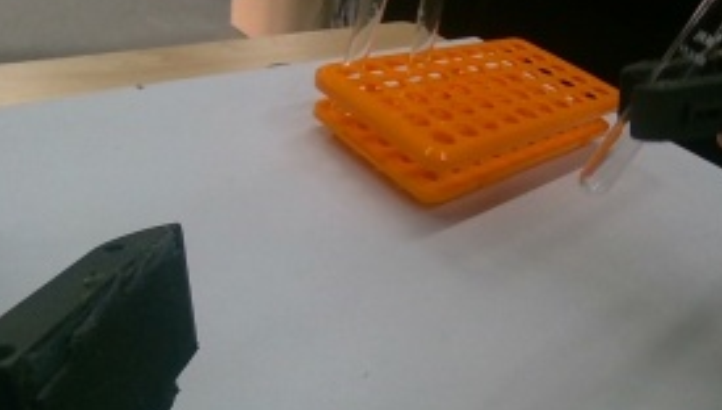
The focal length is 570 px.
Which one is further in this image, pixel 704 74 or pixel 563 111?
pixel 563 111

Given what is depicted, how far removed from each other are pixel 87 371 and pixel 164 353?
0.050ft

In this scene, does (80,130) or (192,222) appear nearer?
(192,222)

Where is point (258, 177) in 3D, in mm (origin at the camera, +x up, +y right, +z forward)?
(17, -63, 364)

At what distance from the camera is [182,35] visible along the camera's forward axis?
2.194m

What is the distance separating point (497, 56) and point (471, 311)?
26.6cm

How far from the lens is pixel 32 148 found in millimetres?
347

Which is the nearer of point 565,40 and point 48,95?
point 48,95

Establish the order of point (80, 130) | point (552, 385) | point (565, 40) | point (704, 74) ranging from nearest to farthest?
point (704, 74) → point (552, 385) → point (80, 130) → point (565, 40)

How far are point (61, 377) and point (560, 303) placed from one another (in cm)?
29.5

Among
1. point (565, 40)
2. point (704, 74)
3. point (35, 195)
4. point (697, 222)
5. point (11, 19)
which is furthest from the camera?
point (11, 19)

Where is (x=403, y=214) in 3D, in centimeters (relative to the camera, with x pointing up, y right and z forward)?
(-0.6, 2.7, 35.8)

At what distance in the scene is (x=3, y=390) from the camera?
0.057 m

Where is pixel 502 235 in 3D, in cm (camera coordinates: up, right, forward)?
(-1.9, 9.1, 36.0)

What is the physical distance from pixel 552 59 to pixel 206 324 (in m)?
0.386

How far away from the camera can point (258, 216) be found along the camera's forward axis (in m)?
0.332

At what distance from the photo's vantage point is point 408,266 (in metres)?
0.319

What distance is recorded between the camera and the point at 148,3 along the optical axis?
7.786ft

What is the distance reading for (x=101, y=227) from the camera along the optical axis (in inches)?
11.93

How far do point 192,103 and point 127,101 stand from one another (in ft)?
0.140

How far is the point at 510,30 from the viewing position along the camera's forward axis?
134.7 cm

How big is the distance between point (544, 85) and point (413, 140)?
172 mm

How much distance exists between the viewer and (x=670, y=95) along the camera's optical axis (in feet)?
0.697
